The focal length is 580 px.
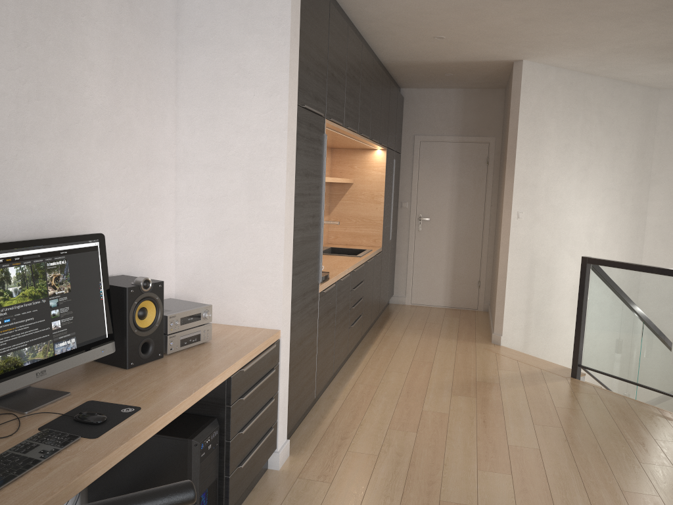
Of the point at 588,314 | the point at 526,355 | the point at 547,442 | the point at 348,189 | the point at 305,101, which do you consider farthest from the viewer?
the point at 348,189

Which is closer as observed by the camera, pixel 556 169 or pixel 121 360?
pixel 121 360

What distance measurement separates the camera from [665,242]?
670 centimetres

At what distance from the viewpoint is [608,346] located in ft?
14.9

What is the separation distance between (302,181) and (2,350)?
1774mm

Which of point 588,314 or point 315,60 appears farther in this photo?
point 588,314

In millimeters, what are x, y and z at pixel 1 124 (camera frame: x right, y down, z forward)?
(-1091, -416, 1899)

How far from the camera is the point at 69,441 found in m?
1.64

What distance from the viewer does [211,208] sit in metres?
3.00

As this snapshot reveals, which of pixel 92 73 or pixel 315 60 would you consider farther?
pixel 315 60

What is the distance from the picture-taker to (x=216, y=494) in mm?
2400

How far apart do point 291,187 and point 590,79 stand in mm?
4278

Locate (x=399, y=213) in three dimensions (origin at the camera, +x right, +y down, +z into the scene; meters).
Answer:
(0.79, -0.49, 7.37)

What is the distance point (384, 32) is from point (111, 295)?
3250mm

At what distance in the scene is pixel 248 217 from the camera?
2.96 m

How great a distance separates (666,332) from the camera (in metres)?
4.15

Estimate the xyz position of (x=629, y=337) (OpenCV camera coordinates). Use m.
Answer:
(2.20, 0.64, 4.38)

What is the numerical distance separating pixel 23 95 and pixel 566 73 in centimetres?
511

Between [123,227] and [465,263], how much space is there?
5.30m

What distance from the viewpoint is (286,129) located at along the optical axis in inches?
113

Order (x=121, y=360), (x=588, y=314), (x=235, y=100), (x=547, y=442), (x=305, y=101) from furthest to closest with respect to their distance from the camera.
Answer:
(x=588, y=314) > (x=547, y=442) > (x=305, y=101) > (x=235, y=100) > (x=121, y=360)

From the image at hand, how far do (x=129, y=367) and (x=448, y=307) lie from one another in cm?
554

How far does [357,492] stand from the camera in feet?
9.42
